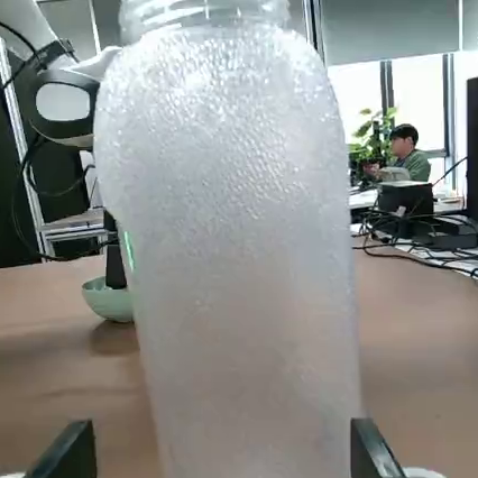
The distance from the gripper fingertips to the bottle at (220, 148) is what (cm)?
9.5 centimetres

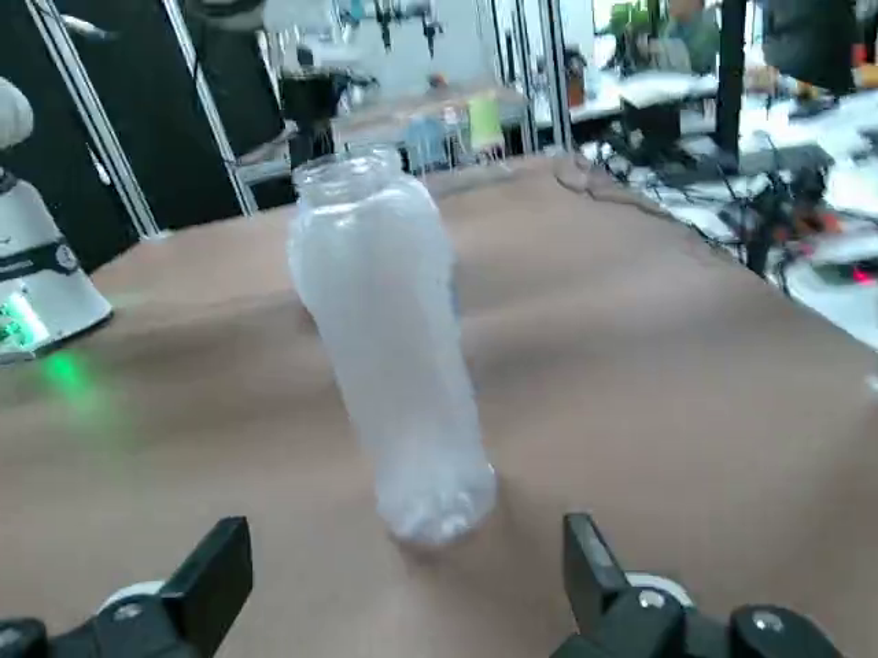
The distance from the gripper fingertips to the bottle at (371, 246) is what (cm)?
14.3 centimetres

